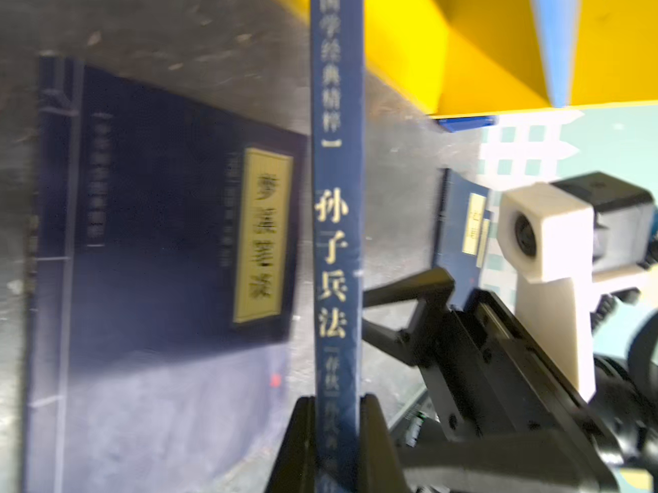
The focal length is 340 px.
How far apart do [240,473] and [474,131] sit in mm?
582

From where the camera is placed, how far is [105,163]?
13.7 centimetres

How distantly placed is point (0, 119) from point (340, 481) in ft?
0.478

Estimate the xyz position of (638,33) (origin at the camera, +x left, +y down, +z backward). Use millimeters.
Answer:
(-285, -184, -295)

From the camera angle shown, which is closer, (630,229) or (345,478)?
(345,478)

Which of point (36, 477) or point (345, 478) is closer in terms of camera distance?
point (345, 478)

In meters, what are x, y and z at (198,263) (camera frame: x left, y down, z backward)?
(0.067, 0.008, -0.177)

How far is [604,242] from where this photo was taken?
129 mm

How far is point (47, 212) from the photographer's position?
0.125m

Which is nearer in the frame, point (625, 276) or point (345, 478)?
point (345, 478)

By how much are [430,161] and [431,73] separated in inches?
4.00

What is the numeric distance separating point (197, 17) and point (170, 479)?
0.219 metres

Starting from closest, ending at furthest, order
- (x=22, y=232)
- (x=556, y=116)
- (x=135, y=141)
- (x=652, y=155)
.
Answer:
(x=22, y=232) → (x=135, y=141) → (x=652, y=155) → (x=556, y=116)

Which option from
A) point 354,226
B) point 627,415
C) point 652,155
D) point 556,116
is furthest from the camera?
point 556,116

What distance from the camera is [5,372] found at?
0.406ft

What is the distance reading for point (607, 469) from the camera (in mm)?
125

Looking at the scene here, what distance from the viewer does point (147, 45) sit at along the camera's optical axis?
14.3 centimetres

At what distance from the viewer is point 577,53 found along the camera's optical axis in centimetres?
32.3

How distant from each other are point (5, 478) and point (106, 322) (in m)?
0.056

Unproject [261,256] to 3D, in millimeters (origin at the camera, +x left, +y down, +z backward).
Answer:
(41, 5, -211)

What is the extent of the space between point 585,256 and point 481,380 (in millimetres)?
90

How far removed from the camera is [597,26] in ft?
1.023

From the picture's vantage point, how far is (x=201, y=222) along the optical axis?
0.578 feet
